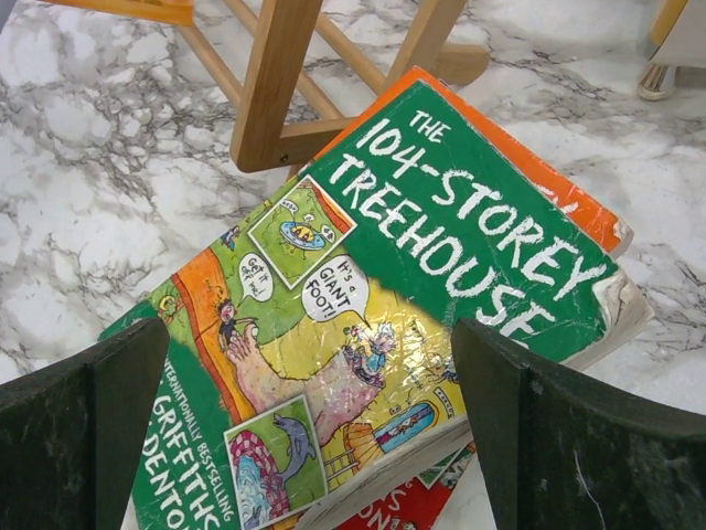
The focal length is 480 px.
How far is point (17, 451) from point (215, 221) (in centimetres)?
38.5

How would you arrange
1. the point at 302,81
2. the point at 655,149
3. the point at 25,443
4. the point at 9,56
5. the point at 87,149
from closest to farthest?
the point at 25,443 → the point at 655,149 → the point at 302,81 → the point at 87,149 → the point at 9,56

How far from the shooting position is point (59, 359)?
458 mm

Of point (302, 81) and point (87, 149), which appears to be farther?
point (87, 149)

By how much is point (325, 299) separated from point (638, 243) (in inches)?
10.41

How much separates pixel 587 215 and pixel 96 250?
459 mm

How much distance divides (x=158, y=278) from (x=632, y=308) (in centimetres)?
40.8

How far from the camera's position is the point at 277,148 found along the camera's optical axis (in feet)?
1.052

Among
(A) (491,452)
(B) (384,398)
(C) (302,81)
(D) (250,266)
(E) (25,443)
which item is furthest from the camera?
(C) (302,81)

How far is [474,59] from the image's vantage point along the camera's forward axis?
0.383 meters

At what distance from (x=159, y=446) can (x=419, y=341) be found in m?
0.118

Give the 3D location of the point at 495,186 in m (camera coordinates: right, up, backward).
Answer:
(0.050, 0.028, -0.170)

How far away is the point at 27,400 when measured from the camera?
0.260 feet

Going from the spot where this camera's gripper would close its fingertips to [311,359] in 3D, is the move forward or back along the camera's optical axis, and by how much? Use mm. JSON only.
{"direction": "forward", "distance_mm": 29}

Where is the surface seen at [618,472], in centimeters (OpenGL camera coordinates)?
(3.6, -2.8, -6.7)

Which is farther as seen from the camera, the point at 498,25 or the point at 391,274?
the point at 498,25

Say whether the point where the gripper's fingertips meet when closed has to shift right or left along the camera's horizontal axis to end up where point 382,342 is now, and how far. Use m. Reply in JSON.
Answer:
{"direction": "right", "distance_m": 0.025}

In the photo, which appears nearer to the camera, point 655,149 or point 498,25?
point 655,149

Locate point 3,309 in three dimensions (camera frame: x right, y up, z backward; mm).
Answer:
(-378, -48, -493)

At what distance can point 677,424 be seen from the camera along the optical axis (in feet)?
0.225

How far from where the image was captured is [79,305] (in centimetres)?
46.6

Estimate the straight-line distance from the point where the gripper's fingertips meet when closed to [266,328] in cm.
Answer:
4.6

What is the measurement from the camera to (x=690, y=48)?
0.277m

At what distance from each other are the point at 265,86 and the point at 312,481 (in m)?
0.215

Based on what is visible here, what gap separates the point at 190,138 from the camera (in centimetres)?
47.7

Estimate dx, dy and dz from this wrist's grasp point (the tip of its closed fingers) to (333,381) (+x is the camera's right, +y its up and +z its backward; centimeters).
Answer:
(0.8, -2.2, -2.3)

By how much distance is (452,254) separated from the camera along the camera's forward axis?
0.169 meters
